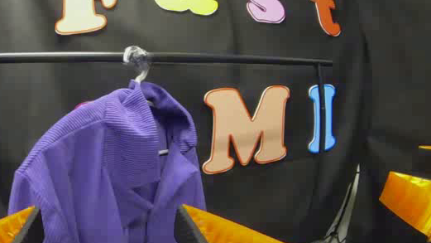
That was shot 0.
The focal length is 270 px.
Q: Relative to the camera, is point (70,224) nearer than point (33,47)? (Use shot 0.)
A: yes
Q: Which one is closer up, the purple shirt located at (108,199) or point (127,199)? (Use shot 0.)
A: the purple shirt located at (108,199)
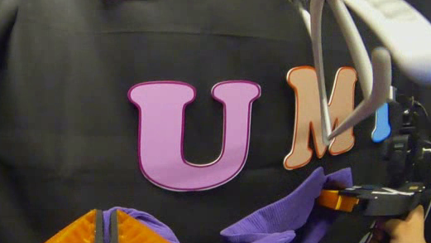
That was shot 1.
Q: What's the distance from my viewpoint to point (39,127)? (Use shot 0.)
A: about 60.6 centimeters
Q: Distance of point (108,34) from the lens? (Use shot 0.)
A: about 70.1 centimeters
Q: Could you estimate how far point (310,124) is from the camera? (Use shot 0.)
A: about 97.9 centimeters
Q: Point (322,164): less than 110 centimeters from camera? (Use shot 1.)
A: yes
